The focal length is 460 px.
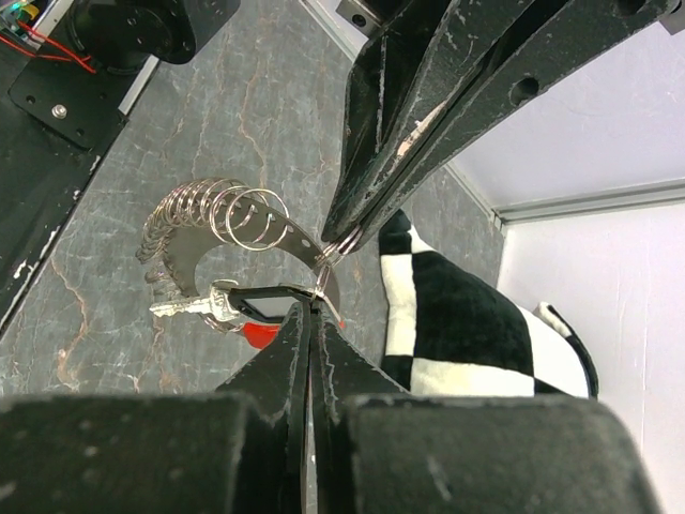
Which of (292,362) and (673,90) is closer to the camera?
(292,362)

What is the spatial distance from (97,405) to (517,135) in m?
0.851

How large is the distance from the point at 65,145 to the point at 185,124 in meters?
0.116

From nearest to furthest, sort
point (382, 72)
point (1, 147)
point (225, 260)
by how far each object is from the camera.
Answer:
point (382, 72), point (1, 147), point (225, 260)

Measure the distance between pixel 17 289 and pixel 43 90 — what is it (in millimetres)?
156

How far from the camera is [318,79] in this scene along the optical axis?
1.929ft

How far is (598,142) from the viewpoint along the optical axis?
2.492 feet

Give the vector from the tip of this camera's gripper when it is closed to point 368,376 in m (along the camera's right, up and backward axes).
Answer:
(0.015, -0.005, 0.062)

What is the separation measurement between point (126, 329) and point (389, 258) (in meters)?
0.361

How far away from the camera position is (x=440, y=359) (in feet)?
1.915

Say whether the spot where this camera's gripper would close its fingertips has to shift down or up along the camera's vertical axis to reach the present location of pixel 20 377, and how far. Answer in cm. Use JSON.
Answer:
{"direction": "down", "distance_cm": 7.3}

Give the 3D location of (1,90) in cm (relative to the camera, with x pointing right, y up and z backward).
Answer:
(-25.5, 12.5, -33.0)

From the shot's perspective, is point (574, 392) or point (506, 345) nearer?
point (506, 345)

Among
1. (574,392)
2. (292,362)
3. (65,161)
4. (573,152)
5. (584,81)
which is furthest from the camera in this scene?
(573,152)

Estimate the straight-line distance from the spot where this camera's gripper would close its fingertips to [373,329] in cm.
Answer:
48.7

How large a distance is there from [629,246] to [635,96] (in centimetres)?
26.4

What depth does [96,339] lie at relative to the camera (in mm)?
372

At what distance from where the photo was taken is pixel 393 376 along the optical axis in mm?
613

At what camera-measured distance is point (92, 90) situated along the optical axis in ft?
1.232

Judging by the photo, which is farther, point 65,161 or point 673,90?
point 673,90

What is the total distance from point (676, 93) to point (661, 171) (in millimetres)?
169

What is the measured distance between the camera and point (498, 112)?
0.491ft

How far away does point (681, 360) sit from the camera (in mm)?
694

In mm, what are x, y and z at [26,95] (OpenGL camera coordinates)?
(-242, 124, -338)

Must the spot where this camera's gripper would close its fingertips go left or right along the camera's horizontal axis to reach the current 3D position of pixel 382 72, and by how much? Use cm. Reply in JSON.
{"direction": "right", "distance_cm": 2.5}

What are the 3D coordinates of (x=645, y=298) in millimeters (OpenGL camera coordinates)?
(482, -66, -760)

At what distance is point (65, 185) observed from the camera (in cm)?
36.2
